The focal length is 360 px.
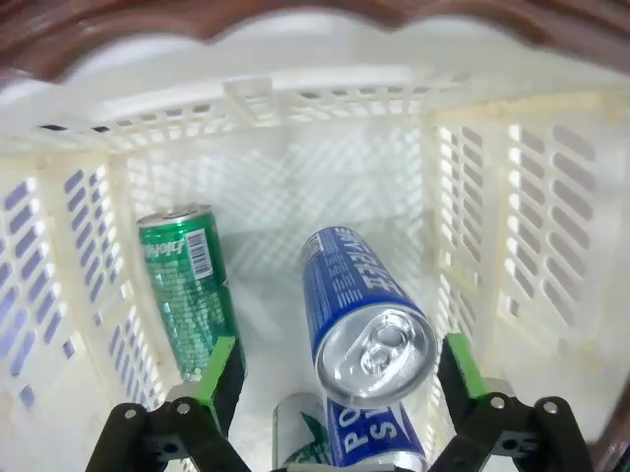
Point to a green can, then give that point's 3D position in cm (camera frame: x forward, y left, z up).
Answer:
[184, 291], at (20.6, 7.8, -3.0)

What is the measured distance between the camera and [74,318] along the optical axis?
0.162 metres

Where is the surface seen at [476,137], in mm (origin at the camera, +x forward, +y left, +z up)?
(181, -92, 59)

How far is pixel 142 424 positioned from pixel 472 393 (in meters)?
0.097

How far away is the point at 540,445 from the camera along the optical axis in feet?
0.243

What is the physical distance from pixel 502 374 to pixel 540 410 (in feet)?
0.336

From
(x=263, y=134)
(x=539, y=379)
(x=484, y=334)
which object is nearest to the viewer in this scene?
(x=539, y=379)

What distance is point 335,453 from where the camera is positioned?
0.179m

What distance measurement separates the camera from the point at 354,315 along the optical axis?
0.437ft

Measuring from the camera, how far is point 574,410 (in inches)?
4.18

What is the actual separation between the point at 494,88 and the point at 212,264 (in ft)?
0.593

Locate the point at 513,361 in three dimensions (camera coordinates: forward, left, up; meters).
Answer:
(0.160, -0.105, -0.063)

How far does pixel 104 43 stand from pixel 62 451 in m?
0.179

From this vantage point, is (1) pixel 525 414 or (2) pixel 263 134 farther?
(2) pixel 263 134

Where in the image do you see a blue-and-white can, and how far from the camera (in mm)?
(370, 333), 136 mm

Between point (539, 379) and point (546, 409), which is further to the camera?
point (539, 379)

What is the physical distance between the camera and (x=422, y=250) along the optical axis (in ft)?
0.868

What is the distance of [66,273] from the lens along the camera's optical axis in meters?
0.160

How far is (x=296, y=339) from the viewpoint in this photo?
278 mm
